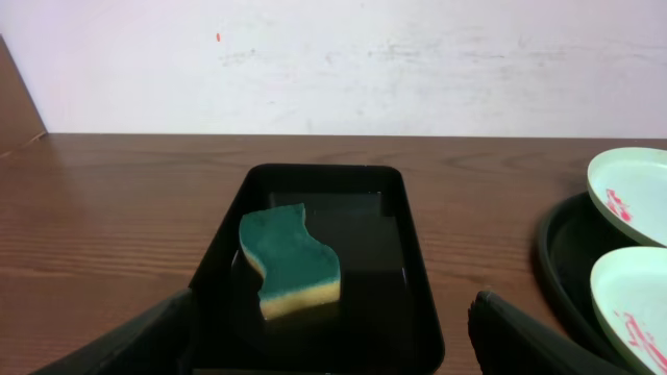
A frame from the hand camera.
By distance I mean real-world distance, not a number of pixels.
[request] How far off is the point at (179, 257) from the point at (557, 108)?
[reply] Approx. 61.9 cm.
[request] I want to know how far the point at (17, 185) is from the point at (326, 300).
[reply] Approx. 47.3 cm.
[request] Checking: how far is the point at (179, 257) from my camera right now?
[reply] Approx. 34.1 cm.
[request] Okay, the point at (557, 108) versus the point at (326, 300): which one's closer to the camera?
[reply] The point at (326, 300).
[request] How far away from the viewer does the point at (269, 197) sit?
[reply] Approx. 42.7 cm.
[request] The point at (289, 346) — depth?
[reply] Approx. 25.6 cm.
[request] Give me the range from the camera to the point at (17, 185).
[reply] Approx. 45.8 cm.
